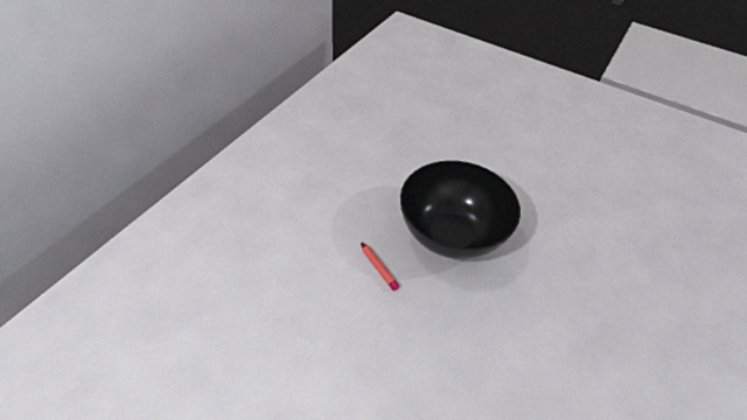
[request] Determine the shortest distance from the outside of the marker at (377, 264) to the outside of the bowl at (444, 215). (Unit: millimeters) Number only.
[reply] 55
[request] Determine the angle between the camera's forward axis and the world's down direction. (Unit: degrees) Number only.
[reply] 41
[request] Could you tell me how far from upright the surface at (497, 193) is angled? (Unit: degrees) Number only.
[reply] 20
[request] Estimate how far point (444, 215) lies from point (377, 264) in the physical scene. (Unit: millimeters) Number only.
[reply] 137
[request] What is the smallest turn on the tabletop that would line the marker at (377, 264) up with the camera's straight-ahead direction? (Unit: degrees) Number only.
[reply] 36
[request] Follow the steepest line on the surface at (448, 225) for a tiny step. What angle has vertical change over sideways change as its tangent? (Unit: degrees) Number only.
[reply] 0
